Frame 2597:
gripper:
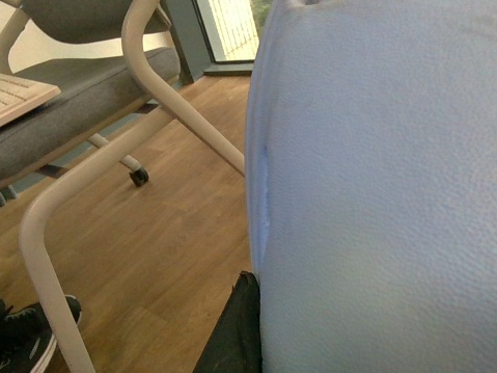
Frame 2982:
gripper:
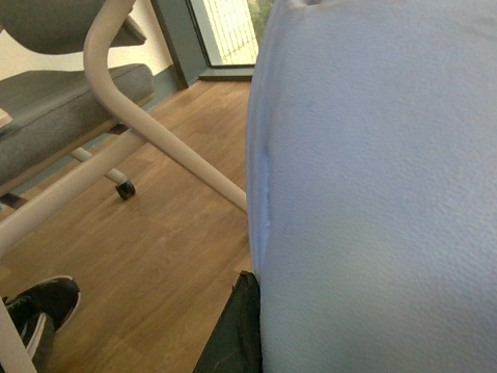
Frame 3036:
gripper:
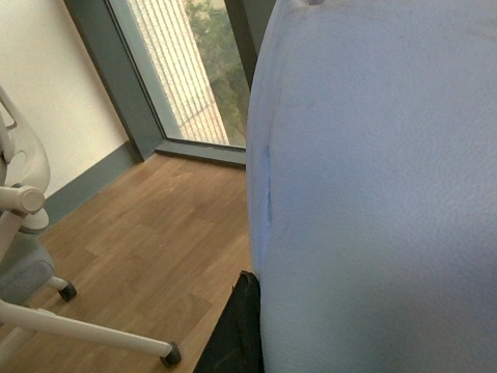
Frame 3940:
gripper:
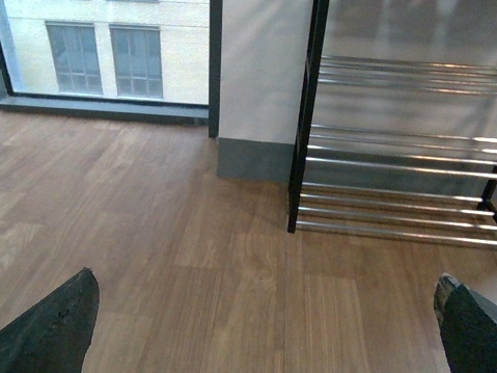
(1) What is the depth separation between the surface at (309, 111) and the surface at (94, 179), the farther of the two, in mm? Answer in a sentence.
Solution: The depth offset of the surface at (94, 179) relative to the surface at (309, 111) is 314 millimeters.
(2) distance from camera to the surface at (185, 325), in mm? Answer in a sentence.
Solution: From where the picture was taken, the surface at (185, 325) is about 723 millimeters away.
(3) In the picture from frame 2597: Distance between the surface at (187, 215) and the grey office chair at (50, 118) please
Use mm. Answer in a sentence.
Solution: Measured in 3D, the distance from the surface at (187, 215) to the grey office chair at (50, 118) is 511 millimeters.
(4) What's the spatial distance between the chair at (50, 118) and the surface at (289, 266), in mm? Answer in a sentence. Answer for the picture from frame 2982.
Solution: The chair at (50, 118) and the surface at (289, 266) sit about 525 millimeters from each other.
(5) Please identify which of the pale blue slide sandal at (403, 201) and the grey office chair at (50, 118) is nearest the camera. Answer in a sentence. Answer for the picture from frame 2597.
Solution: Of the pale blue slide sandal at (403, 201) and the grey office chair at (50, 118), the shallower in depth is the pale blue slide sandal.
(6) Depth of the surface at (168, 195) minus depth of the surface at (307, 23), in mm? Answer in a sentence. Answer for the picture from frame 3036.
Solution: The depth of the surface at (168, 195) minus the depth of the surface at (307, 23) comes out to 1406 millimeters.
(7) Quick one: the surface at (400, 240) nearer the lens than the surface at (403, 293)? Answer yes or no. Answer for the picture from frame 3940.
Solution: No
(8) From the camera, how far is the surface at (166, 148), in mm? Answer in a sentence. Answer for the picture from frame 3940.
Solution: Looking through the camera, the surface at (166, 148) is about 1336 millimeters away.
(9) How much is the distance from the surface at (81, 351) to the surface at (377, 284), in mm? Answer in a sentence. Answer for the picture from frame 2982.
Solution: The segment joining the surface at (81, 351) and the surface at (377, 284) has a length of 760 millimeters.
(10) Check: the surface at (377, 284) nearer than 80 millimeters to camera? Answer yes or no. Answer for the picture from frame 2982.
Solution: Yes
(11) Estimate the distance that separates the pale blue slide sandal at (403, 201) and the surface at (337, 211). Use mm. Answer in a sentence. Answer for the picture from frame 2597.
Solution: The pale blue slide sandal at (403, 201) and the surface at (337, 211) are 10 millimeters apart.
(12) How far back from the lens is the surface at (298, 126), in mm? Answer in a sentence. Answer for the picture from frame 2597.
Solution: From the lens, the surface at (298, 126) is about 75 millimeters away.
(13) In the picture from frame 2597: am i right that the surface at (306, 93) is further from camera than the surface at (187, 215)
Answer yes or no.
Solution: No
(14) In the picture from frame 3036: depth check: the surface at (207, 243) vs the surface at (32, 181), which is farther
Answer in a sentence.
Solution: Comparing the surface at (32, 181) and the surface at (207, 243), the more distant object is the surface at (207, 243).
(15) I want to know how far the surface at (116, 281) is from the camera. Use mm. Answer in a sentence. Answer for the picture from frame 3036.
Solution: The surface at (116, 281) lies at roughly 1141 millimeters from the camera.
